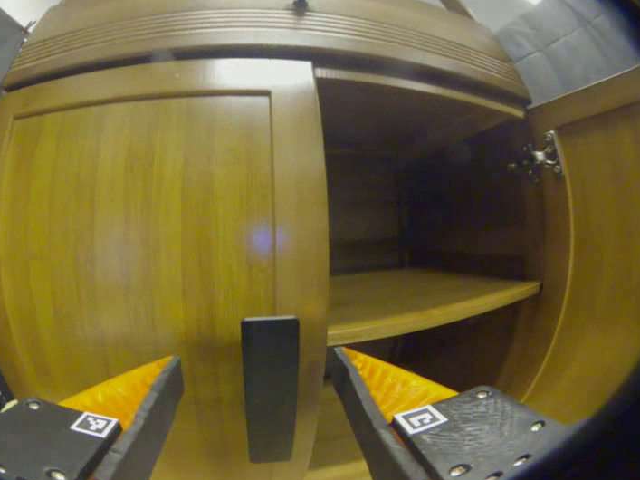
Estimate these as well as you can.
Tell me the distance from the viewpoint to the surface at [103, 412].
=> 6.9 cm
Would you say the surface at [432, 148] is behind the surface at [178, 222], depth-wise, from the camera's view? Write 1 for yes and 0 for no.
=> 1
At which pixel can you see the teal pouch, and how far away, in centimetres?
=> can't see any teal pouch
